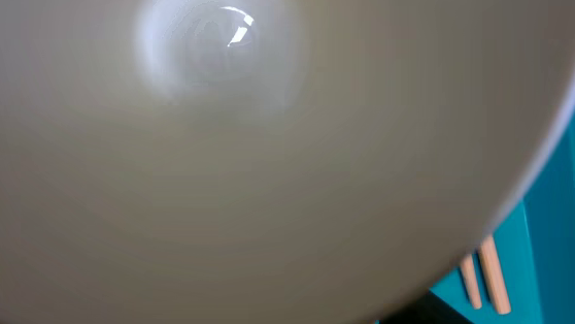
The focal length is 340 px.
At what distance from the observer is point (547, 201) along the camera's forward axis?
137mm

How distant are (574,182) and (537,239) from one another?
1.25 inches

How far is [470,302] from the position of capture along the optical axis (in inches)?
5.89

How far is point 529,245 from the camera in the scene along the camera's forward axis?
0.148 meters

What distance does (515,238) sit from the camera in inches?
5.77

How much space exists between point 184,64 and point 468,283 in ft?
0.473

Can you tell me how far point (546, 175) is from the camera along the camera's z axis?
5.26 inches

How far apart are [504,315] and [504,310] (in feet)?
0.047

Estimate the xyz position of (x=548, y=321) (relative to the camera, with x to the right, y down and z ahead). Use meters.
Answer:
(0.123, 0.075, 0.157)

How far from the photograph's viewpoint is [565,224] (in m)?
0.136

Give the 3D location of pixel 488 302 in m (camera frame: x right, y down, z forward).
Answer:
(0.092, 0.064, 0.152)

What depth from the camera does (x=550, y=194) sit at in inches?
5.33

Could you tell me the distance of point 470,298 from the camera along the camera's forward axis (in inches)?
5.75

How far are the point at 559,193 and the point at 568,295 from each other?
1.95 inches

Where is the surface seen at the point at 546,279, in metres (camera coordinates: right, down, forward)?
(0.116, 0.052, 0.150)

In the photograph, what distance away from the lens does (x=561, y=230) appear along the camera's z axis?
13.8cm
